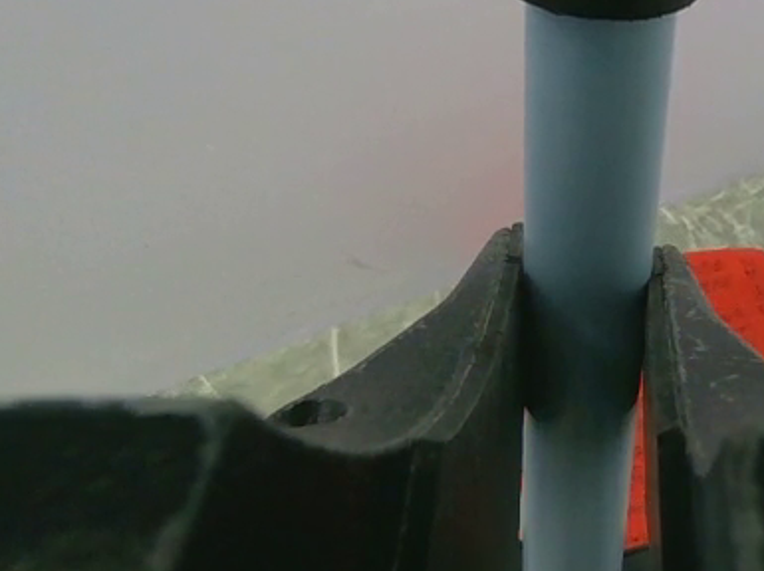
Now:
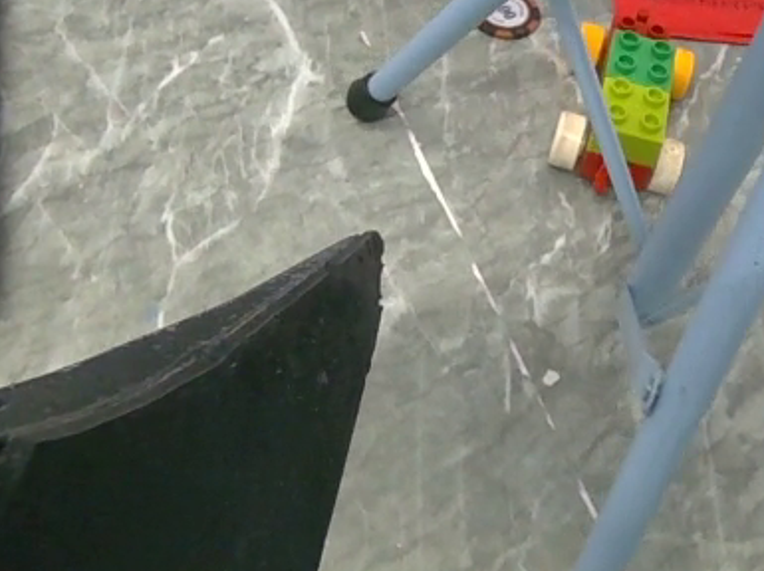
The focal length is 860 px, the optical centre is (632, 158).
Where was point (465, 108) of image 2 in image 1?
out of view
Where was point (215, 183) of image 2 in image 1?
out of view
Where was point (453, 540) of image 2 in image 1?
out of view
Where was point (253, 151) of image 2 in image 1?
out of view
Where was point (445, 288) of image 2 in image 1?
out of view
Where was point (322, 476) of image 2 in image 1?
on the gripper
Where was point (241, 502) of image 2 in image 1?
on the gripper
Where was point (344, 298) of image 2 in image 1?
on the gripper
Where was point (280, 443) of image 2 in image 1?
on the gripper
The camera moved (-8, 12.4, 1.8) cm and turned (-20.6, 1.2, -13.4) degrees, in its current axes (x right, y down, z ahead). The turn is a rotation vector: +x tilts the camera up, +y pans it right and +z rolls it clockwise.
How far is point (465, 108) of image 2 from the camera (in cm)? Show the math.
Same point in image 1: out of view, so can't triangulate
Estimated depth ≈ 42.6 cm
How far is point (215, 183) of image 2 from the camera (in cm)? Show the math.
Same point in image 1: out of view, so can't triangulate
Estimated depth ≈ 36.5 cm
